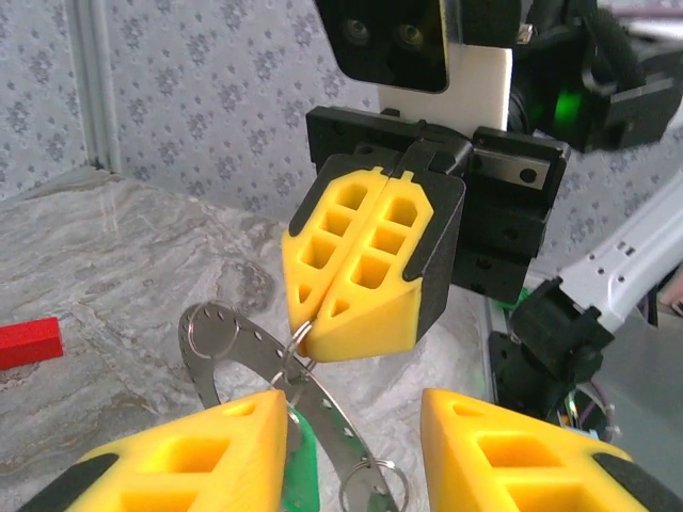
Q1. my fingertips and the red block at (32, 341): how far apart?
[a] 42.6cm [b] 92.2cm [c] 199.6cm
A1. a

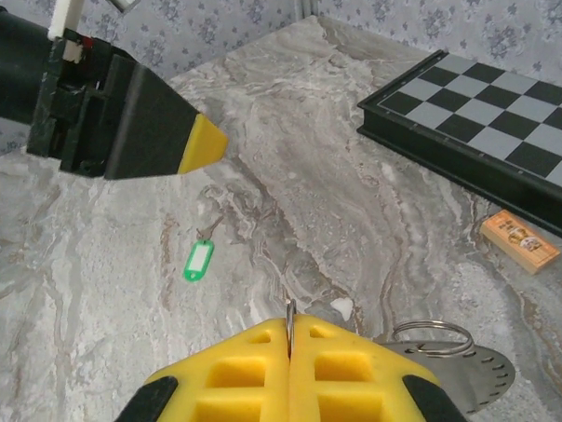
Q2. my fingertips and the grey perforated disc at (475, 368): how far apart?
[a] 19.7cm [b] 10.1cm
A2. b

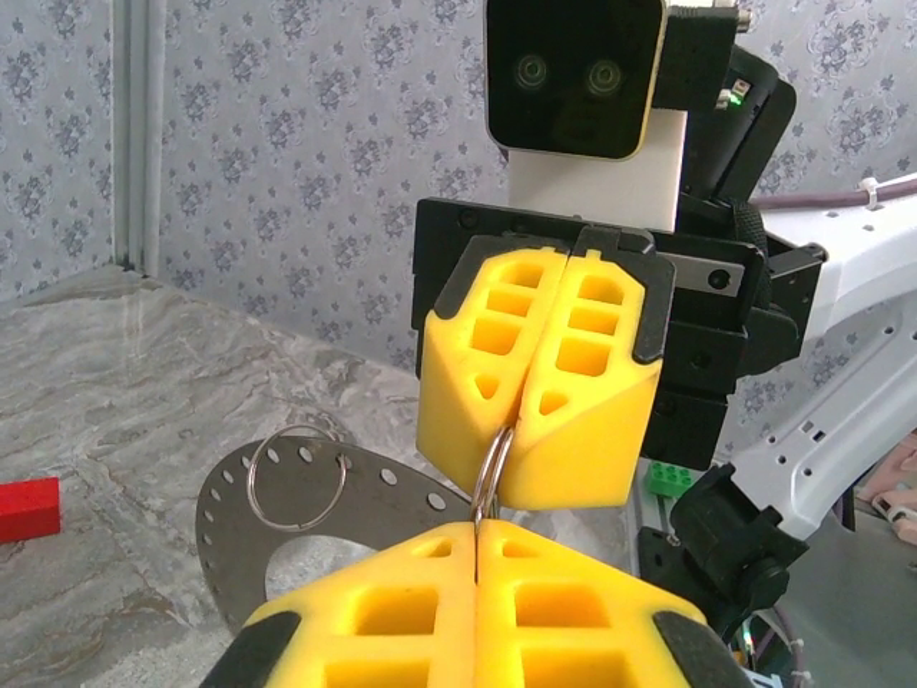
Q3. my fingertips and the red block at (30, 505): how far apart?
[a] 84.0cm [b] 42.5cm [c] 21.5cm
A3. b

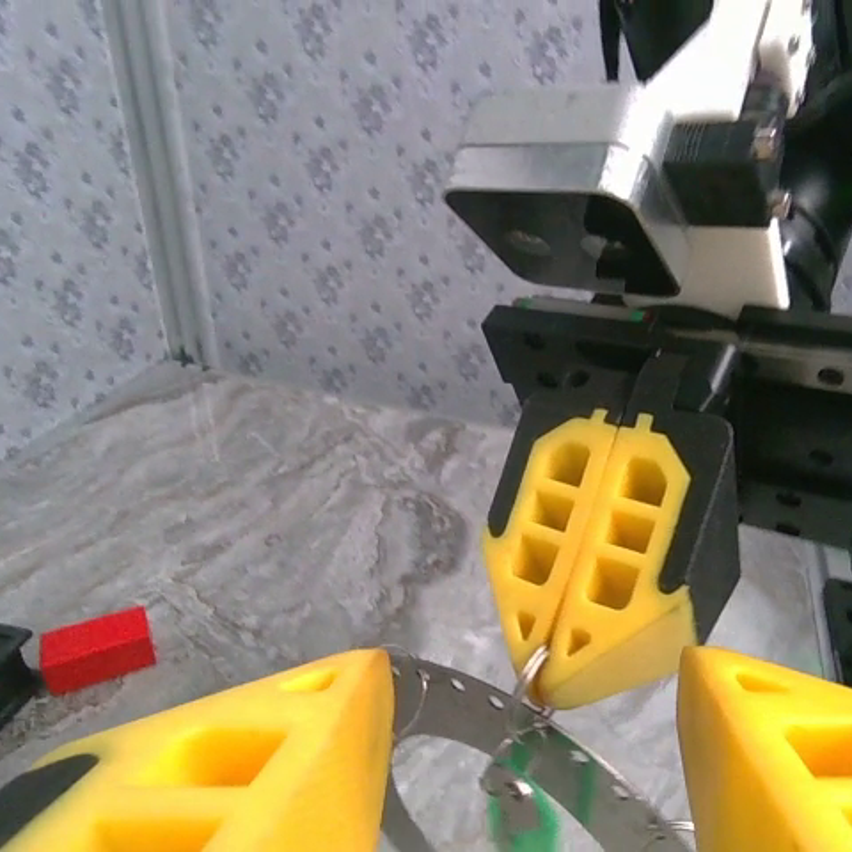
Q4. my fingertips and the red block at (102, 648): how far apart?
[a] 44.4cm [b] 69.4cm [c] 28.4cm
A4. a

